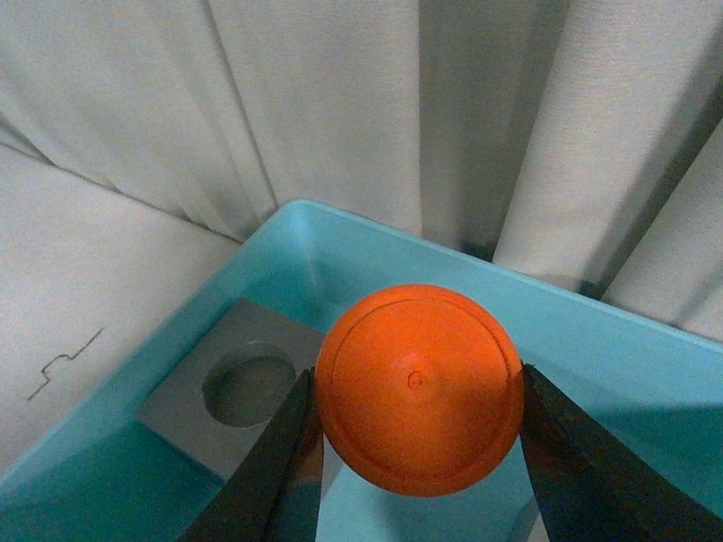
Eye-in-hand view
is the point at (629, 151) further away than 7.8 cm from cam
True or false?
true
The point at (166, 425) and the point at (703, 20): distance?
Just about 27.4 cm.
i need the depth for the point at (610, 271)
Close to 24.2 cm.
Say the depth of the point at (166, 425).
Roughly 22.6 cm from the viewpoint.
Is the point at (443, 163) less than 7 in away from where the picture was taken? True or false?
false
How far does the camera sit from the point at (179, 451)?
I'd say 22.8 cm.
